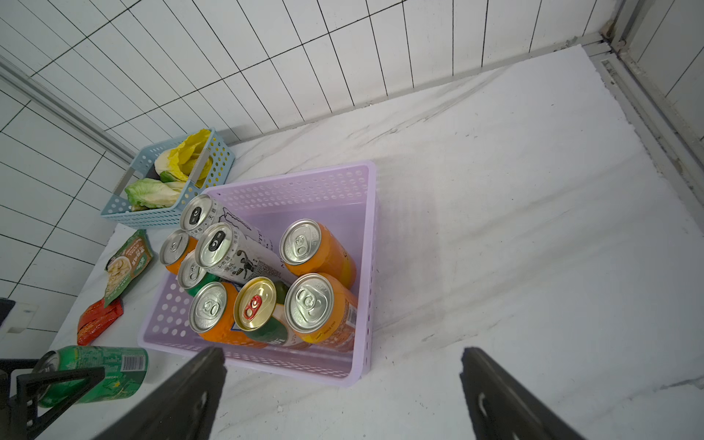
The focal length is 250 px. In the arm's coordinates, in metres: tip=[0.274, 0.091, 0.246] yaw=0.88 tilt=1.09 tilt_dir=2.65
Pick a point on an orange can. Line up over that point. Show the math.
Orange can: at (321, 304)
Going straight down, the gripper lands at: (416, 385)
Error right in the picture ≈ -0.068 m
Error up in the picture ≈ 0.058 m
Picture right, in the arm's axes = (cos(yaw), sin(yaw)) = (cos(0.88), sin(0.88)) = (0.637, 0.771)
Picture up, in the arm's axes = (-sin(yaw), cos(yaw)) = (-0.771, 0.637)
Move = error right · picture right + error up · picture up = -0.068 · (0.637, 0.771) + 0.058 · (-0.771, 0.637) = (-0.088, -0.015) m
Goal = tip + move = (0.274, 0.091) + (-0.088, -0.015) = (0.186, 0.076) m
Length of the move = √((-0.088)² + (-0.015)²) = 0.089 m
Already lined up (within 0.02 m)? 0.089 ≥ 0.02, so no
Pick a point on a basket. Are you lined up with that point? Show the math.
Basket: at (331, 194)
Going straight down, the gripper lands at: (416, 385)
Error right in the picture ≈ -0.097 m
Error up in the picture ≈ 0.254 m
Picture right, in the arm's axes = (cos(yaw), sin(yaw)) = (cos(0.88), sin(0.88)) = (0.637, 0.771)
Picture up, in the arm's axes = (-sin(yaw), cos(yaw)) = (-0.771, 0.637)
Move = error right · picture right + error up · picture up = -0.097 · (0.637, 0.771) + 0.254 · (-0.771, 0.637) = (-0.258, 0.087) m
Goal = tip + move = (0.274, 0.091) + (-0.258, 0.087) = (0.016, 0.178) m
Length of the move = √((-0.258)² + 0.087²) = 0.272 m
Lined up (within 0.02 m)? 0.272 ≥ 0.02, so no
